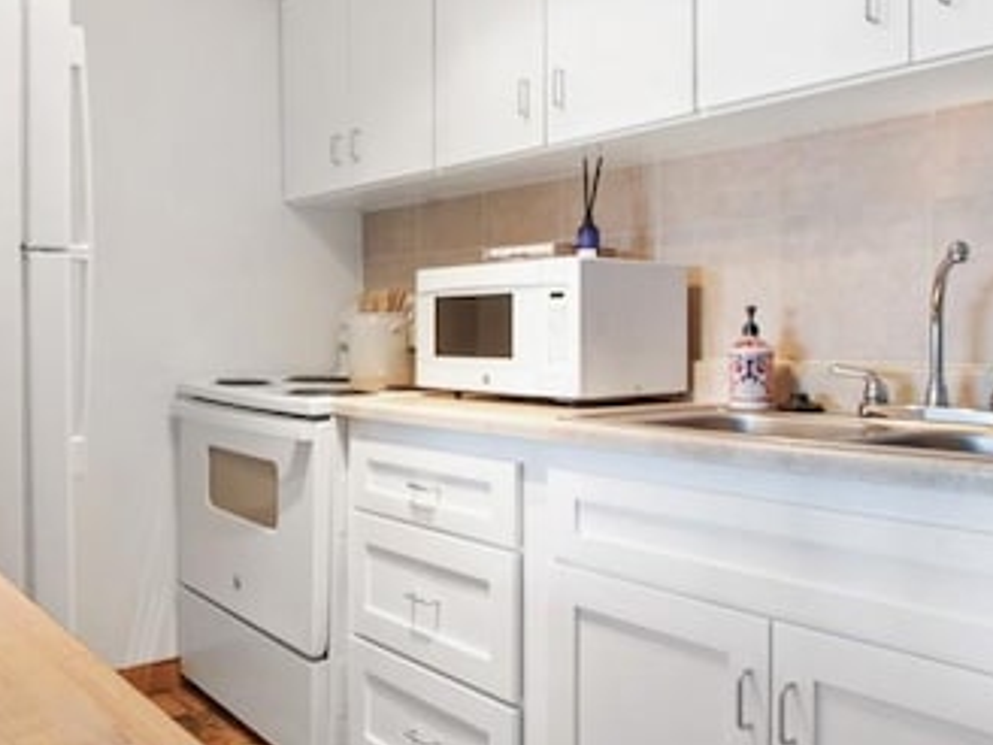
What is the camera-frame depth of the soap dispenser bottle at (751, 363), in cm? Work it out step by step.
Opposite edges: (754, 304), (747, 409)
Physical size across the view ≈ 22.3 cm
Size in the image = √((754 - 747)² + (409 - 304)²) = 105 px
Focal length ≈ 950 px
Distance from the camera = focal length × physical size / size in the image = 950 × 22.3 / 105 = 201.8 cm
